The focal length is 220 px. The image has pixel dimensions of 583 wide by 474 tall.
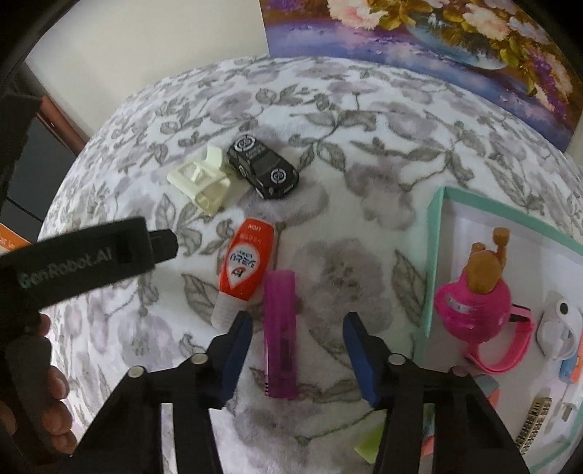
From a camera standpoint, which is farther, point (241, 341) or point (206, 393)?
point (241, 341)

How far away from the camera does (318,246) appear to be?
15.3cm

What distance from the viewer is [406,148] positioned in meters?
0.168

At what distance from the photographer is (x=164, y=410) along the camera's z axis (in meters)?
0.127

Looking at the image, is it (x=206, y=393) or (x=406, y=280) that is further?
(x=406, y=280)

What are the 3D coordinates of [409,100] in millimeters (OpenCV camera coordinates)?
(136, -185, 192)

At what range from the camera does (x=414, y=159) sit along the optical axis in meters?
0.163

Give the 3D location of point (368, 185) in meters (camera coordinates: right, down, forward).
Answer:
(0.057, -0.056, 0.162)

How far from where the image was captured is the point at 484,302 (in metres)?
0.068

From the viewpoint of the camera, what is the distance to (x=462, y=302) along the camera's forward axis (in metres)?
0.076

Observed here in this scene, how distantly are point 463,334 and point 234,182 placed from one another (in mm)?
196

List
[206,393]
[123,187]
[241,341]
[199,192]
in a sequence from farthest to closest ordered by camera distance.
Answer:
1. [123,187]
2. [199,192]
3. [241,341]
4. [206,393]

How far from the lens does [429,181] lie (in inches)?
6.09

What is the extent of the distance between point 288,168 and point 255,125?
94 mm

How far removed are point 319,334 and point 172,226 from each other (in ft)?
0.506

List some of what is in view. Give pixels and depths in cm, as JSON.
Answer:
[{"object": "teal-rimmed tray", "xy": [435, 255], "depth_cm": 10.8}]

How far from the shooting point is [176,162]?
21.0cm

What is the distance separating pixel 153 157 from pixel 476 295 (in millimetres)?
332
